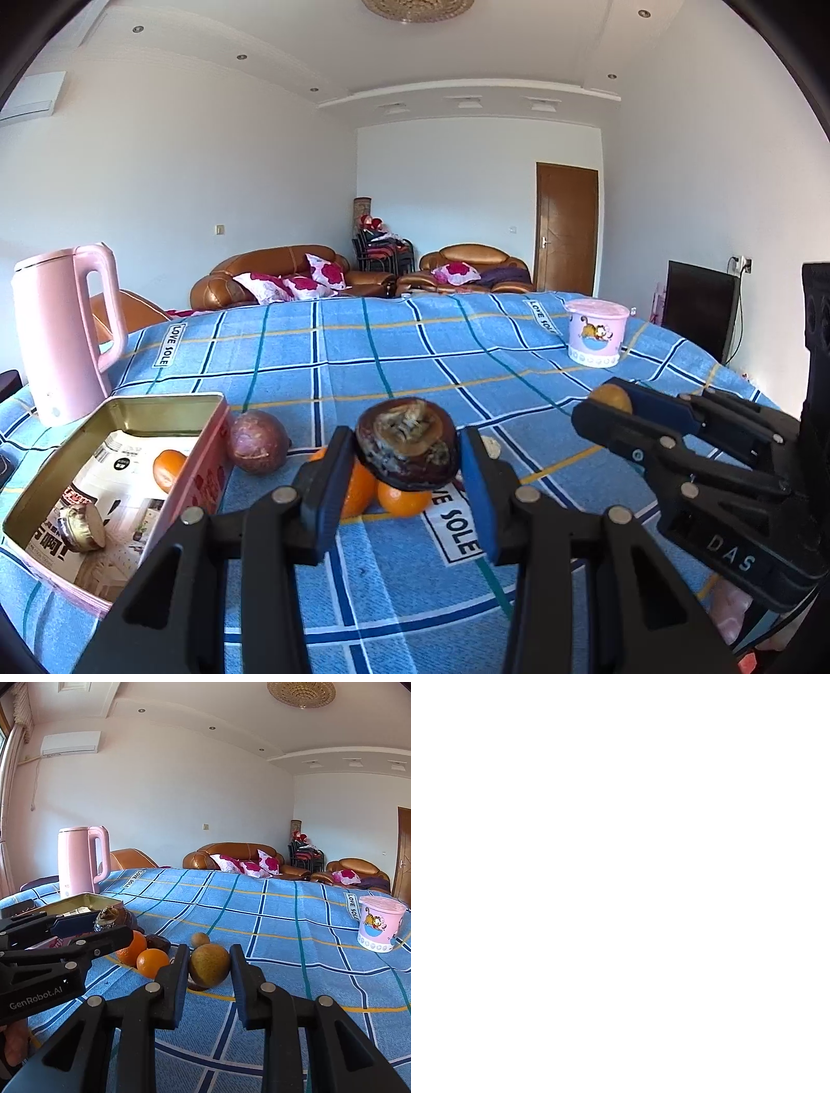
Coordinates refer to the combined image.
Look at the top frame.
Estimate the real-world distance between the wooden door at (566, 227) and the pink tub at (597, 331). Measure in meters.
4.139 meters
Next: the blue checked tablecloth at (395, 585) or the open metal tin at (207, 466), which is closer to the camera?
the blue checked tablecloth
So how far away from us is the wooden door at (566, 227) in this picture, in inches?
143.9 inches
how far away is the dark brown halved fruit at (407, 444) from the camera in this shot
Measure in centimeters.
10.5 centimeters
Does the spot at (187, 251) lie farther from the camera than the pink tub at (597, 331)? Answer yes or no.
yes
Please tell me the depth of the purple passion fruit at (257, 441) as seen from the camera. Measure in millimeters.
195 millimeters
